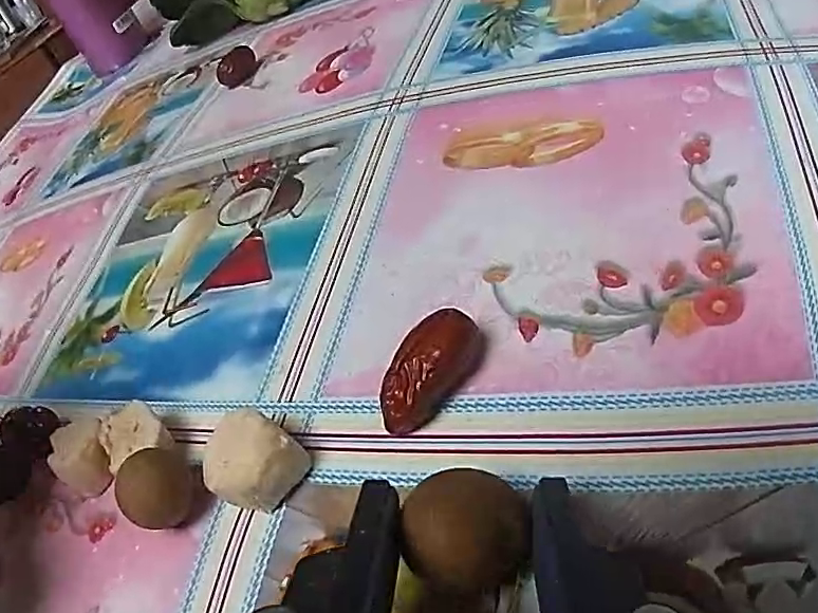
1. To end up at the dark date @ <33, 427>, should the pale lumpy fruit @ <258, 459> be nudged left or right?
left
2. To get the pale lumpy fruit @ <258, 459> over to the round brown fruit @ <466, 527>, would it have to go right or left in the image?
right
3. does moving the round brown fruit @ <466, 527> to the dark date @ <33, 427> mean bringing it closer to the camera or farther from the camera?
farther
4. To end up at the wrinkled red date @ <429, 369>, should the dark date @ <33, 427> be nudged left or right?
right
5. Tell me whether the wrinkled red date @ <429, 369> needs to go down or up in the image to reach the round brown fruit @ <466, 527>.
down
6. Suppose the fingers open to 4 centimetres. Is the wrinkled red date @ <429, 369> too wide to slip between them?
no
